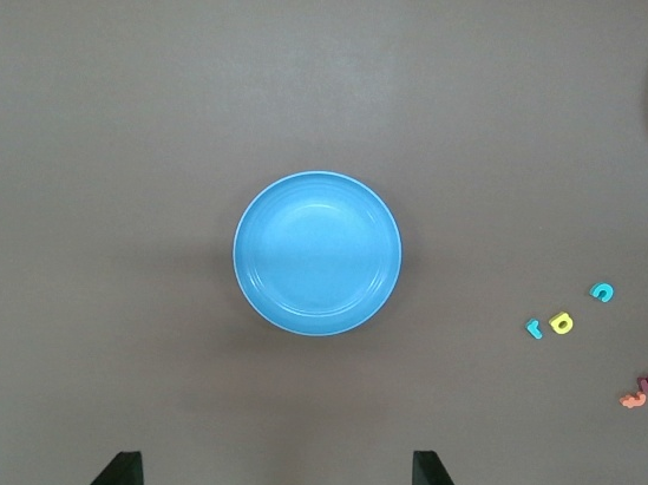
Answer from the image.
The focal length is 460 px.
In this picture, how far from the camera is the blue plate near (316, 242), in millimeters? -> 553 mm
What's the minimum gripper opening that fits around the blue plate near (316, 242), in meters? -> 0.196 m
